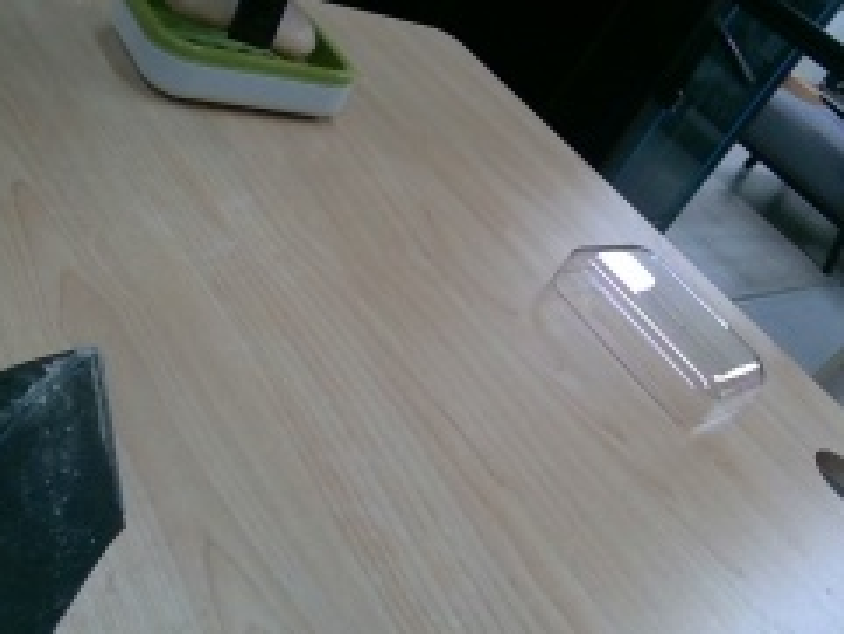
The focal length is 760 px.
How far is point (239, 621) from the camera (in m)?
0.226
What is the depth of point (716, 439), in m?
0.422
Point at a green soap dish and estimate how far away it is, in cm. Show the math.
Location: (197, 64)
Edges: (112, 16), (344, 95)
Size in pixels = sqrt((344 - 112)**2 + (95 - 16)**2) = 245 px
True size ~ 13.5 cm
Distance from the camera = focal length * true size / size in pixels = 760 * 13.5 / 245 = 41.9 cm
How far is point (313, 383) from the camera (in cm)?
31.3
